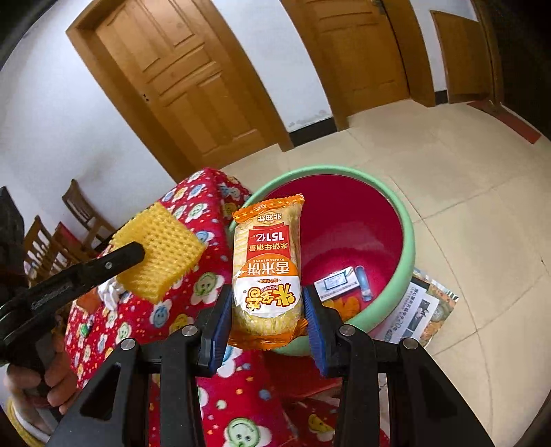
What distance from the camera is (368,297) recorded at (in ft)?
1.23

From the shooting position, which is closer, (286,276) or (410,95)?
(286,276)

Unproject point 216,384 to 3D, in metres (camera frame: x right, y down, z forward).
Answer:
(-0.041, 0.114, 0.130)

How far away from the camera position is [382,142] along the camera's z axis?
1102mm

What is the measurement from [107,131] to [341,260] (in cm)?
182.4

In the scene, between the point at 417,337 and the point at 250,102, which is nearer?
the point at 417,337

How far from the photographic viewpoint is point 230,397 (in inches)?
4.71

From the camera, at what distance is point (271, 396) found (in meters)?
0.12

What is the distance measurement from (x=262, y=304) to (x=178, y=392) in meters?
0.06

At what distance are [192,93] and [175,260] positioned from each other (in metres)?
1.63

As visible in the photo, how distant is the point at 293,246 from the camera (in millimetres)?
123

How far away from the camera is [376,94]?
132.1 centimetres

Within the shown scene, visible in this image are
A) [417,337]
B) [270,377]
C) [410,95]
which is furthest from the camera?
[410,95]

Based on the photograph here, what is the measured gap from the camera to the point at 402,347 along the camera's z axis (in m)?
0.06

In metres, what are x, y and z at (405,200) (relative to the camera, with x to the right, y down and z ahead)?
(0.597, -0.153, 0.799)

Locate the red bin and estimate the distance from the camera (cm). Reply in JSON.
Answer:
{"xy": [408, 237], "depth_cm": 16.7}

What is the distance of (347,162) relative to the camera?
1.12 m

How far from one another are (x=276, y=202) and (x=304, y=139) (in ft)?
4.82
